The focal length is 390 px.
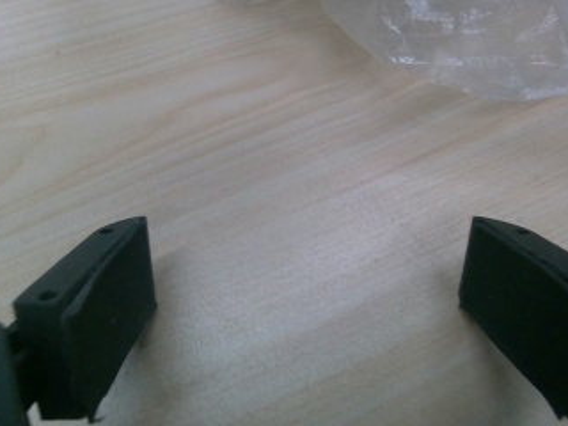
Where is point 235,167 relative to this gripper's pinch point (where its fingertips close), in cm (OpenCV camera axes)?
(-2.0, -2.2, 0.8)

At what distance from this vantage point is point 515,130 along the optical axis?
133 millimetres

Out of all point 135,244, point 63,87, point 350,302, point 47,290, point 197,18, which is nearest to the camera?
point 47,290

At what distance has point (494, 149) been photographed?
12.9cm

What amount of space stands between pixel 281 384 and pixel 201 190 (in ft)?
0.19

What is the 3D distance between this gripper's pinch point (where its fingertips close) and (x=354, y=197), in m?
0.02

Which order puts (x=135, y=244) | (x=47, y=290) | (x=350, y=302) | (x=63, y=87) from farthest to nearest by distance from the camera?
(x=63, y=87) → (x=350, y=302) → (x=135, y=244) → (x=47, y=290)

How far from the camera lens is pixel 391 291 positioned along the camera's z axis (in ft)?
0.34

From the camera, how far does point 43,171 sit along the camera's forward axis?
0.12m

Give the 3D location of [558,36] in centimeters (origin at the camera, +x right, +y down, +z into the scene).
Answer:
(7.6, -4.9, 10.9)

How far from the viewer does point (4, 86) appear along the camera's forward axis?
0.14m

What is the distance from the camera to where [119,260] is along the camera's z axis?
2.85 inches

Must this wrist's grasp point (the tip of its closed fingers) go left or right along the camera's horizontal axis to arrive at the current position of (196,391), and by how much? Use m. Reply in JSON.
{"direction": "left", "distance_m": 0.026}

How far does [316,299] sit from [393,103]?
0.08 meters

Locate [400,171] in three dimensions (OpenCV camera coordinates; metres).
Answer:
(0.037, -0.013, 0.123)

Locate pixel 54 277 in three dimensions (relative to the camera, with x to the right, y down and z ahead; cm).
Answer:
(-3.8, 1.1, 6.2)

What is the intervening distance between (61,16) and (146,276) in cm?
13.2

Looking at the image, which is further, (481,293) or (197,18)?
(197,18)

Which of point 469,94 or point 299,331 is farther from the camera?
point 469,94

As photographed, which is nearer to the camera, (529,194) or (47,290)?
(47,290)

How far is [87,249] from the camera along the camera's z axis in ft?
0.23

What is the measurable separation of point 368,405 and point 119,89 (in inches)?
5.02

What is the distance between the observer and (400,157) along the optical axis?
12.6 centimetres

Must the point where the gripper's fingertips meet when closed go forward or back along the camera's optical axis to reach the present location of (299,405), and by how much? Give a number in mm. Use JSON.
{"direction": "back", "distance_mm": 23}

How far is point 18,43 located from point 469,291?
7.05 inches

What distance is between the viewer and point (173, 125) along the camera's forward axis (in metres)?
0.13

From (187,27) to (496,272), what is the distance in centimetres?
14.0
